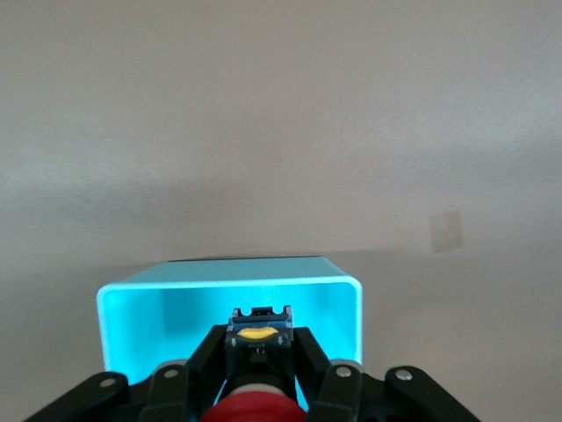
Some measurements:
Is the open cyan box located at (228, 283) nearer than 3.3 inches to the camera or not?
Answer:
No
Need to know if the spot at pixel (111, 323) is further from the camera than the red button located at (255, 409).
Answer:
Yes
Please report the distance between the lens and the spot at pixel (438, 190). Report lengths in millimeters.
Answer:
Approx. 250 millimeters
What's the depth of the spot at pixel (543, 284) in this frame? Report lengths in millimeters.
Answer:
Approx. 261 millimeters
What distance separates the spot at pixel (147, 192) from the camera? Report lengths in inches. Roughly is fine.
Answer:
Approx. 10 inches
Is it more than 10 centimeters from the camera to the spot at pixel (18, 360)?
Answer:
Yes
